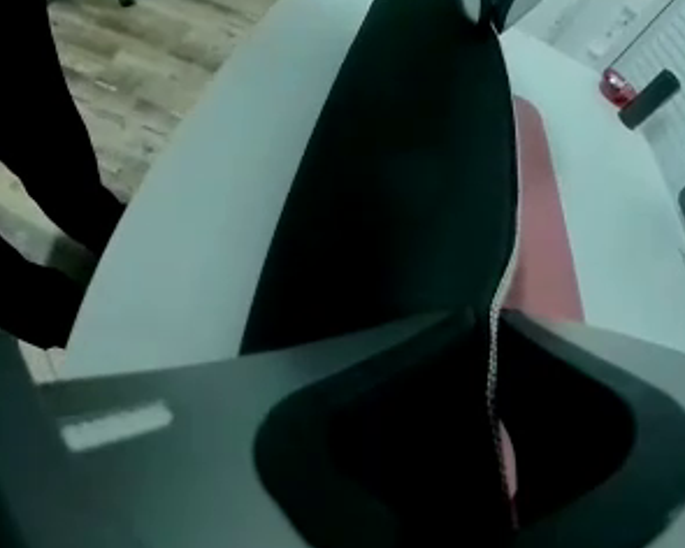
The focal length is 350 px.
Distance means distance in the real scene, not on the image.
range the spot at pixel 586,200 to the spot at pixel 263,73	0.352 m
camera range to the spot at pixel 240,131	0.256 m
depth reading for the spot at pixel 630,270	0.293 m
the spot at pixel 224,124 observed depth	0.255 m
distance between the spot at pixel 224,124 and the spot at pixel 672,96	0.592 m
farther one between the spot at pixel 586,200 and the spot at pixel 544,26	The spot at pixel 544,26
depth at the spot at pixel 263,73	0.279 m
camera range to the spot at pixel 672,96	0.320 m
